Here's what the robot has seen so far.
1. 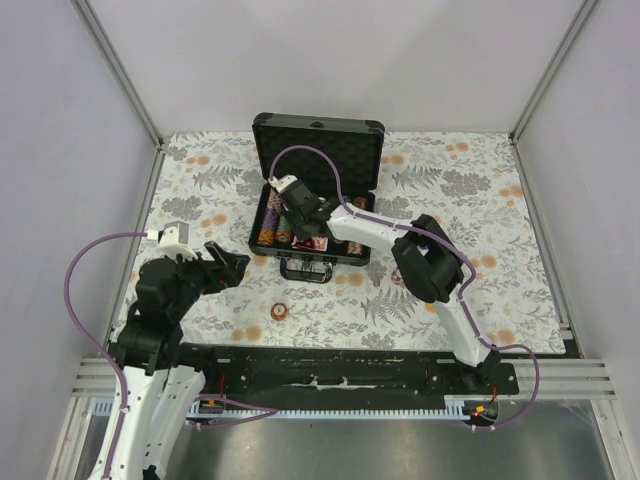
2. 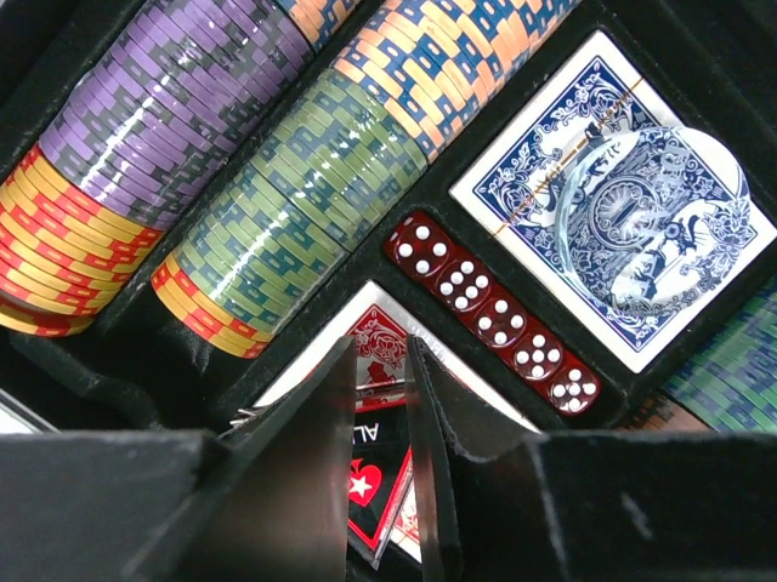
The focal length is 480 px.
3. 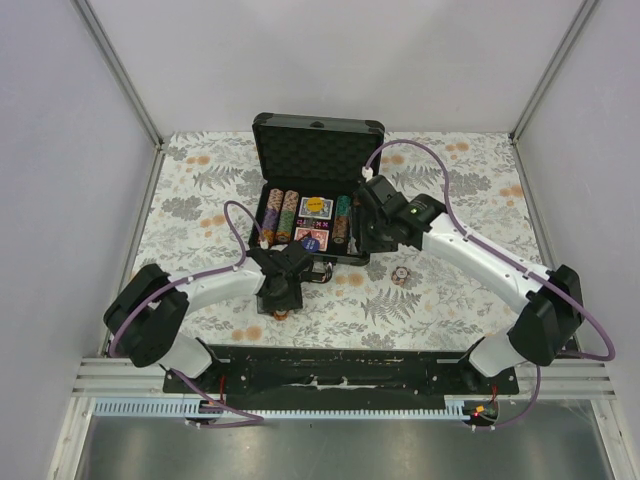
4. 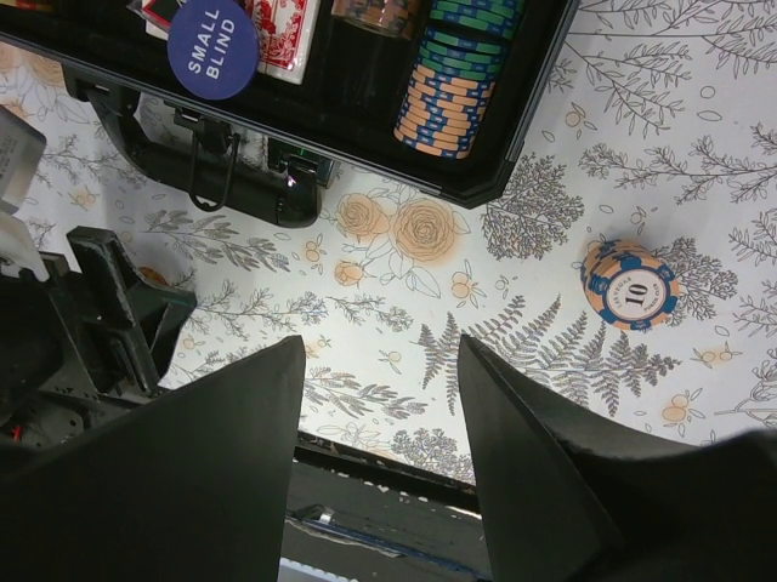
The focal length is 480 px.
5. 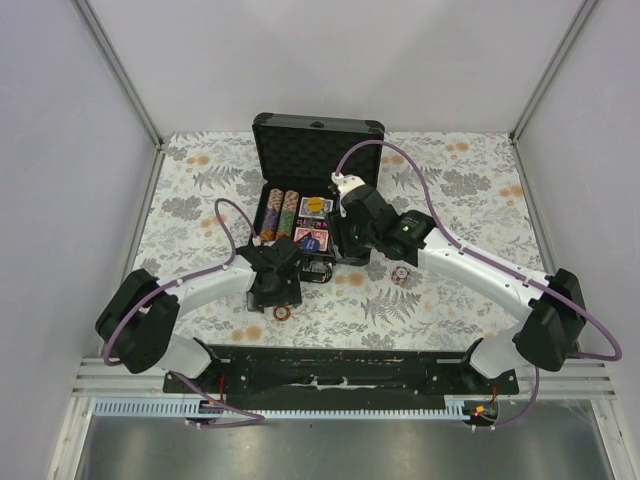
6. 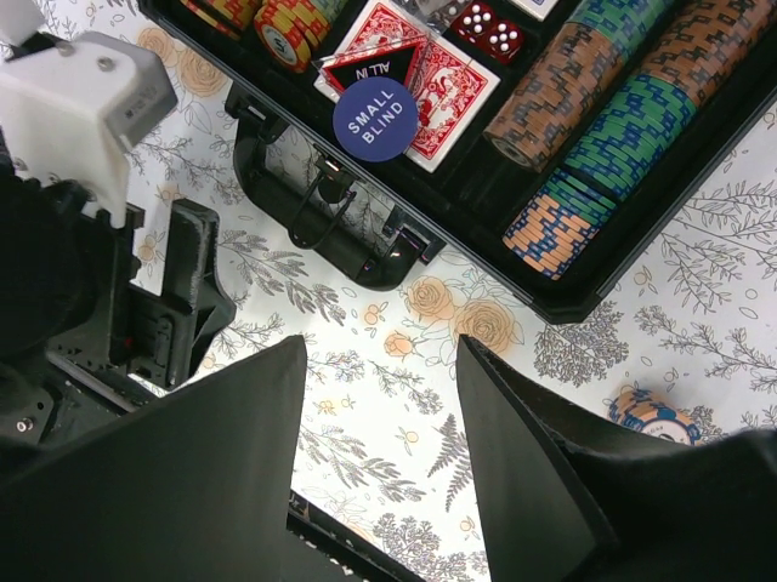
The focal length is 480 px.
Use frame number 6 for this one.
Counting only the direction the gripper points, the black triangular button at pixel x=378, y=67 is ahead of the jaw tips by 19.1 centimetres.
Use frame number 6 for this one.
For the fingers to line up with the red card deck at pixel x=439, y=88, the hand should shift 3.5 centimetres to the right.
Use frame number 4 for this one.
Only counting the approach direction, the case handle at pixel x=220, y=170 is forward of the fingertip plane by 15.3 centimetres.
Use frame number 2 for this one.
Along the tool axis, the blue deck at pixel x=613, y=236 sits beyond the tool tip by 2.7 centimetres.
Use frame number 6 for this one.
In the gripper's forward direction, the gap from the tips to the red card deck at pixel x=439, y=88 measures 18.2 centimetres.
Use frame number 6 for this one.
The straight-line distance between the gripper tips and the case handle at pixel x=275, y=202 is 18.8 centimetres.
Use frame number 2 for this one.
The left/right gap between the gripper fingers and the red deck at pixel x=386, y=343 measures 0.2 centimetres to the right.
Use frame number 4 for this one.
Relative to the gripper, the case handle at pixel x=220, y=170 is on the left.
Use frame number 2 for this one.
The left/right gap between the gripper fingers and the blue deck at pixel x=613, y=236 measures 7.5 centimetres to the right.
